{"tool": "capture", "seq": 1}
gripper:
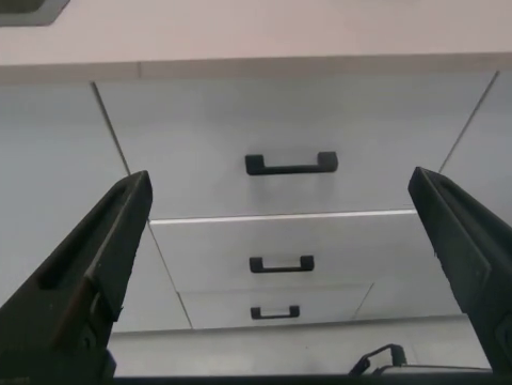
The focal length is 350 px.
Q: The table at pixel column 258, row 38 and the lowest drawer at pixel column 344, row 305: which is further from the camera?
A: It would be the lowest drawer.
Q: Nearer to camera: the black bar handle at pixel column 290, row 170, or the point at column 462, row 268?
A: The point at column 462, row 268 is closer.
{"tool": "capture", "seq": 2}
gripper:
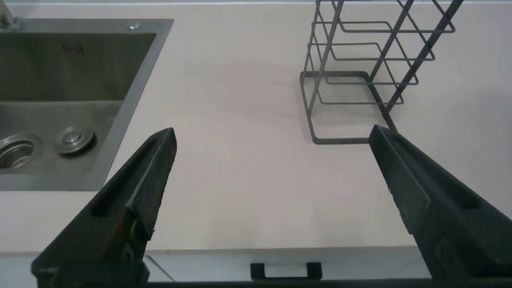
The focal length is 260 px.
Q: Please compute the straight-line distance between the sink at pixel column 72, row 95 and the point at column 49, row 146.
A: About 139 mm.
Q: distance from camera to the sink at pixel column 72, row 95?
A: 622 mm, roughly.
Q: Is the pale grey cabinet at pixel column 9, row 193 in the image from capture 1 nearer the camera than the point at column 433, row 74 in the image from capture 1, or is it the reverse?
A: the point at column 433, row 74 in the image from capture 1
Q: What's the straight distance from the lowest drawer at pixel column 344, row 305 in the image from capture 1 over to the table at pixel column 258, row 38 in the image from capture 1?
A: approx 593 mm
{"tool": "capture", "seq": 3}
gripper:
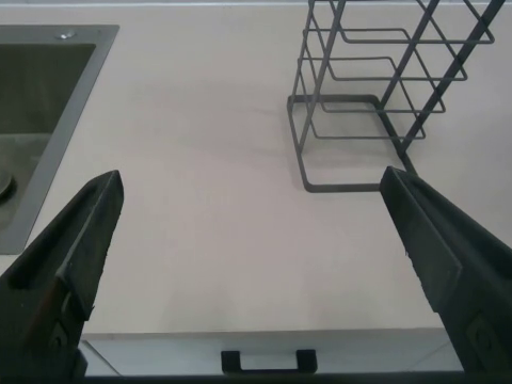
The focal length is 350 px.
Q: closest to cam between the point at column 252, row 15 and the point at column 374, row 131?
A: It looks like the point at column 374, row 131 is nearer.
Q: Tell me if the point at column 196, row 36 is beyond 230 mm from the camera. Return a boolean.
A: true
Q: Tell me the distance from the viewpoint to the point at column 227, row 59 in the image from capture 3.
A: Roughly 496 mm from the viewpoint.
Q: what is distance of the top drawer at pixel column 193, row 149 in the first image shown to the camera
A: Roughly 352 mm.
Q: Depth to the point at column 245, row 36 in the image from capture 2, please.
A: Around 513 mm.
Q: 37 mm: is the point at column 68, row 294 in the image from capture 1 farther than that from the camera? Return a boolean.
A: true
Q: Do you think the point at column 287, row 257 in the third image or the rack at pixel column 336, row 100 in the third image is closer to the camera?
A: The point at column 287, row 257 in the third image is nearer the lens.
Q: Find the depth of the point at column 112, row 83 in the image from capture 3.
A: I'd estimate 439 mm.
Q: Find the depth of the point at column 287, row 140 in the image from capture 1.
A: Approximately 352 mm.
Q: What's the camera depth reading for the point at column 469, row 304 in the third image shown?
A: Estimated at 85 mm.
